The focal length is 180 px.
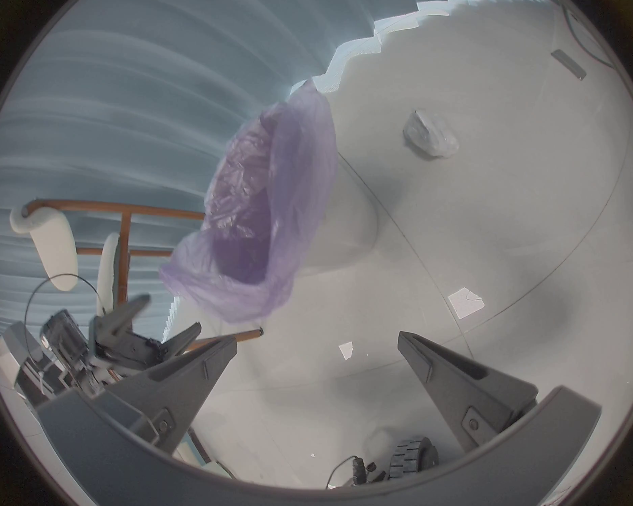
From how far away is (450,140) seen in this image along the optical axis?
22.8 cm

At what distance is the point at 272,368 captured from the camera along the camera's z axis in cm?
51.9

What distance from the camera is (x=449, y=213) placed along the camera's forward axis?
255mm

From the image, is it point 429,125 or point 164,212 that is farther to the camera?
point 164,212

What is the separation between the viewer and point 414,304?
0.921ft

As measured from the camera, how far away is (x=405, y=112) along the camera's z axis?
299 mm

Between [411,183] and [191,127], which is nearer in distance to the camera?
[411,183]

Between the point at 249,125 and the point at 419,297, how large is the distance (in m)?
0.383

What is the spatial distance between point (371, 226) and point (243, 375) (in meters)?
0.772

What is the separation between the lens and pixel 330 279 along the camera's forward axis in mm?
394

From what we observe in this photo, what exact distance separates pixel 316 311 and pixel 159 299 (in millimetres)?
1315

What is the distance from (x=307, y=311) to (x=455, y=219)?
38.0cm

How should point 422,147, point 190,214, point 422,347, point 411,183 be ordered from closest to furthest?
point 422,347 → point 422,147 → point 411,183 → point 190,214

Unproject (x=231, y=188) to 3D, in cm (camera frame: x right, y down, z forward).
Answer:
(-13.9, -10.5, 25.8)

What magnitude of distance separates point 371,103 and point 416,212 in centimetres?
30.8

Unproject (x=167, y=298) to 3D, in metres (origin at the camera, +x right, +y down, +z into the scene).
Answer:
(-1.112, 0.339, 1.046)

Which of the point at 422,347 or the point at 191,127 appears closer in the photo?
the point at 422,347

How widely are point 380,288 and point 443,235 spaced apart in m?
0.150

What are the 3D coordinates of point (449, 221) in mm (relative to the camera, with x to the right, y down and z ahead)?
(229, -54, 254)

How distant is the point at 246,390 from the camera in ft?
1.988

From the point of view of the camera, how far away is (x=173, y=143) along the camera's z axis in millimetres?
429

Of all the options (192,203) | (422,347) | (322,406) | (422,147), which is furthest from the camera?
(192,203)

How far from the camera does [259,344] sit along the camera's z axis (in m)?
0.562
